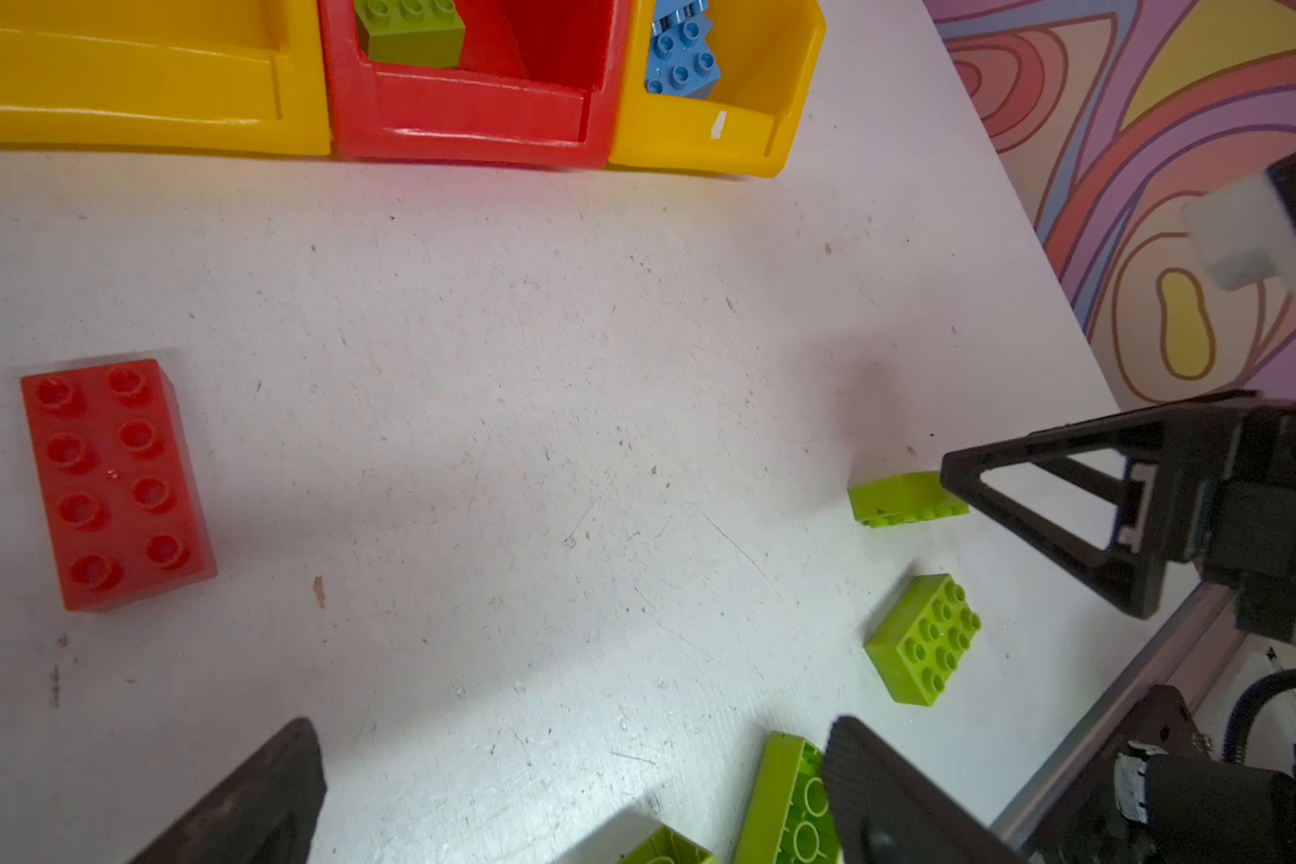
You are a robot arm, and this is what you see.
Can u tell how long the red lego @ <127, 526> is
6.5 cm.
Calculate the distance from the blue lego brick @ <684, 72> to the red lego @ <127, 526>.
30.1 cm.
Does the red lego @ <127, 526> or the yellow bin @ <730, 133> sit farther from the camera?
The yellow bin.
